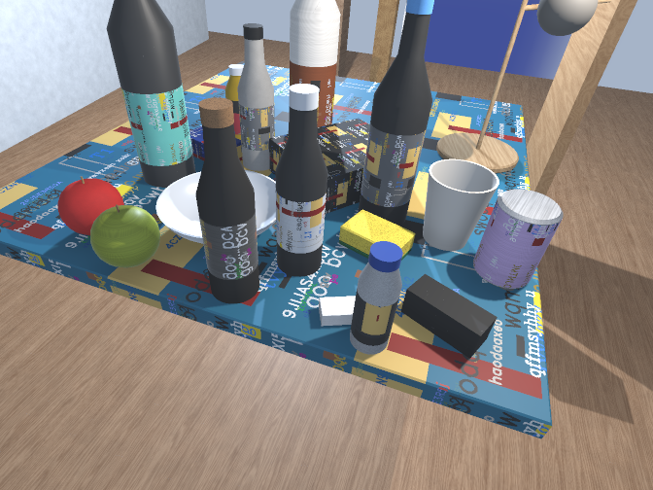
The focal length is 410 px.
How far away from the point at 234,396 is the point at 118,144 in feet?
2.918

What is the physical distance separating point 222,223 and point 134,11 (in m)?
0.337

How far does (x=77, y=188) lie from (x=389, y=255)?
1.384 ft

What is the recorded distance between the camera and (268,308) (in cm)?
48.5

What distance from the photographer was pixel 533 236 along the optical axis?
0.480 m

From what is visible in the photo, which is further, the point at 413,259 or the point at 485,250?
the point at 413,259

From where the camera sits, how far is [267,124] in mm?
692

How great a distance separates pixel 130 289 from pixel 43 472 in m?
1.001

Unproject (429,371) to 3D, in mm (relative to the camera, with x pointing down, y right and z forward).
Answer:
(133, 107, 432)

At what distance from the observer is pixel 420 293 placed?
46.8cm

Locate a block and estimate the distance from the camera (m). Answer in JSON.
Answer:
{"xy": [448, 315], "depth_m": 0.444}

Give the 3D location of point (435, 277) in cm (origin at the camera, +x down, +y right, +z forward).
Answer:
(4.3, 14.5, 54.7)

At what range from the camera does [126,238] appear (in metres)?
0.478

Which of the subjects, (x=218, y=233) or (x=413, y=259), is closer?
(x=218, y=233)

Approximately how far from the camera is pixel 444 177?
1.953 ft

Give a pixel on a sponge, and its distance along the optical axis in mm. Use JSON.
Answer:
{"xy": [373, 231], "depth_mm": 563}

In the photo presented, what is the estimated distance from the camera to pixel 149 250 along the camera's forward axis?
0.502 m

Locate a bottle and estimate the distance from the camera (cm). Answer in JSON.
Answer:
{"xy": [398, 122], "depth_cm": 52.0}

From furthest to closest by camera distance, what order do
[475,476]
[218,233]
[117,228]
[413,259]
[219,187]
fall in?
[475,476] > [413,259] > [117,228] > [218,233] > [219,187]

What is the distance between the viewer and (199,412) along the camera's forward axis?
1.281 meters
